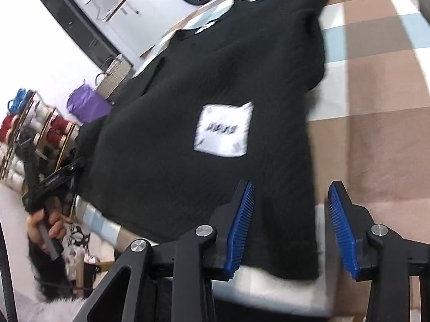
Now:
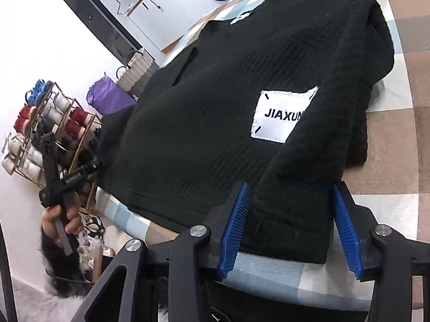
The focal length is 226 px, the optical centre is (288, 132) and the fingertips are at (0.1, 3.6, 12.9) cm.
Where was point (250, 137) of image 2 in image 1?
[193, 150]
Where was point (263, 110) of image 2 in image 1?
[205, 124]
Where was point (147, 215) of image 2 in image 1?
[119, 222]
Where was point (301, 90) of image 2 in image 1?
[240, 103]
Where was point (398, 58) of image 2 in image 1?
[338, 65]
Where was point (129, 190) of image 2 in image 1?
[102, 197]
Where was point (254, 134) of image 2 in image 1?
[197, 147]
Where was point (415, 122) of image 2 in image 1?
[347, 131]
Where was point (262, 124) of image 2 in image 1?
[204, 137]
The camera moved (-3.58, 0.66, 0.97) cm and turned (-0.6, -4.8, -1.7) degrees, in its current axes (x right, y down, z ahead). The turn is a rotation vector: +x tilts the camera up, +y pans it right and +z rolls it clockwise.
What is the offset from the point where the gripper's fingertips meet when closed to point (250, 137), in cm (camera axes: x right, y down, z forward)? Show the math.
Same point in image 1: (193, 150)
Lens distortion: too large to triangulate
Depth by eye ≈ 19.3 cm
Right of the camera = (x - centre x) · depth / focal length = (250 - 288) · 19.3 / 226 = -3.2 cm
Down from the camera = (y - centre y) · depth / focal length = (137 - 132) · 19.3 / 226 = 0.4 cm
From the fingertips = (right, down, depth) - fingertips = (-3.2, 0.4, 19.3) - (0.1, 3.6, 12.9) = (-3.3, -3.2, 6.4) cm
Between the fingers? no
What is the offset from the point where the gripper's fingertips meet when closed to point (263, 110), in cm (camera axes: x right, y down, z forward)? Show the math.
Same point in image 1: (205, 124)
Lens distortion: too large to triangulate
Depth by eye ≈ 19.5 cm
Right of the camera = (x - centre x) · depth / focal length = (263 - 288) · 19.5 / 226 = -2.2 cm
Down from the camera = (y - centre y) · depth / focal length = (110 - 132) · 19.5 / 226 = -1.9 cm
From the fingertips = (right, down, depth) - fingertips = (-2.2, -1.9, 19.5) - (0.1, 3.6, 12.9) = (-2.3, -5.5, 6.6) cm
Between the fingers? no
